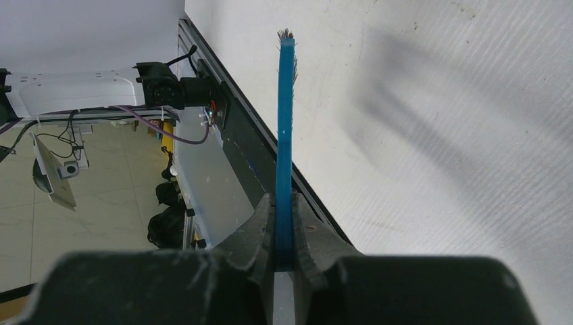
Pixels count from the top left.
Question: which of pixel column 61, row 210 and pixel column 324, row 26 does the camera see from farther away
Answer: pixel column 61, row 210

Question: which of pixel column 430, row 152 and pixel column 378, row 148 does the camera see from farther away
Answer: pixel column 378, row 148

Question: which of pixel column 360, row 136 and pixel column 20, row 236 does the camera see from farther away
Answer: pixel column 20, row 236

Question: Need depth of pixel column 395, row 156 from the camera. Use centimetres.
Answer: 26.3 centimeters

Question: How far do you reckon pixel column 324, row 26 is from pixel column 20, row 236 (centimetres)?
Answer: 311.0 centimeters

